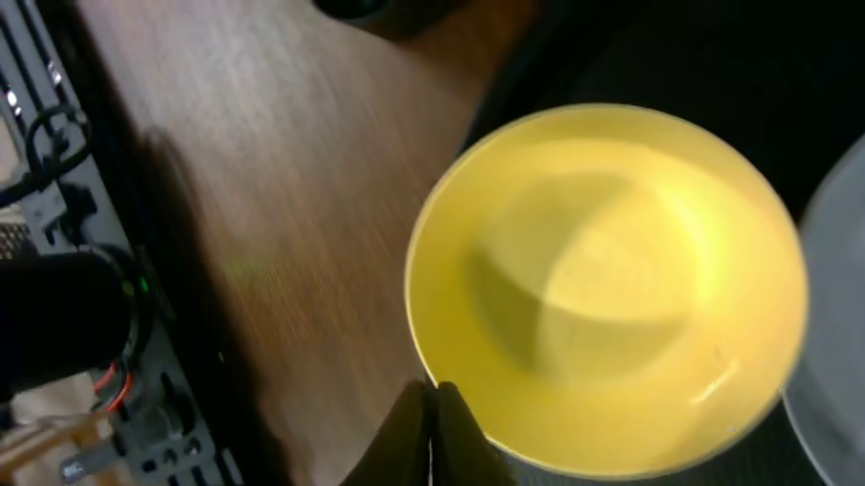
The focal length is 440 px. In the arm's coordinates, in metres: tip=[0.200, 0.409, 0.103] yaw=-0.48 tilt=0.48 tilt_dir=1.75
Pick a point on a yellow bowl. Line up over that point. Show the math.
Yellow bowl: pixel (610, 282)
Going straight down, the gripper lands at: (497, 312)
Error right in the picture ≈ 0.043 m
Error up in the picture ≈ 0.015 m
Picture right, in the arm's axes = (cos(yaw), sin(yaw)) = (cos(-0.48), sin(-0.48)) = (0.887, -0.462)
Picture up, in the arm's axes = (-sin(yaw), cos(yaw)) = (0.462, 0.887)
Move = error right × picture right + error up × picture up = 0.043 × (0.887, -0.462) + 0.015 × (0.462, 0.887) = (0.045, -0.007) m
Target = tip + move = (0.200, 0.409) + (0.045, -0.007) = (0.245, 0.402) m
Length of the move = √(0.045² + (-0.007)²) = 0.046 m
Lined up before moving (within 0.02 m)? 0.046 ≥ 0.02, so no
